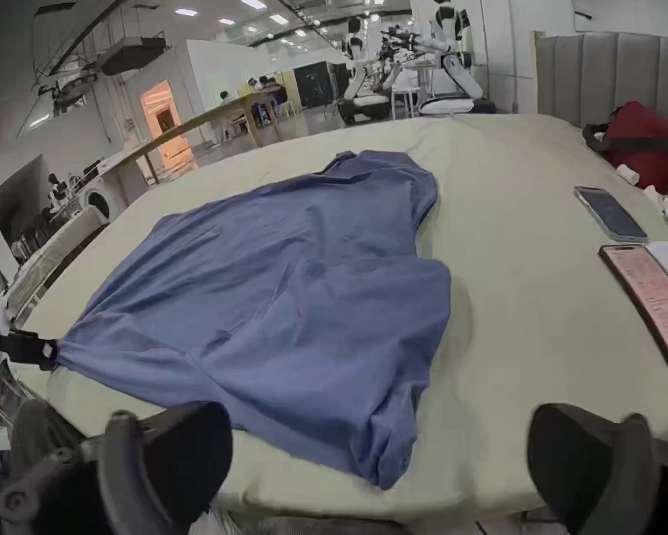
The surface at (375, 324) appears at a camera distance of 21.3 centimetres.
The camera's distance to the surface at (196, 112) comes out to 570.3 centimetres.
The surface at (163, 312) and the surface at (194, 241) differ in depth, and the closer of them is the surface at (163, 312).
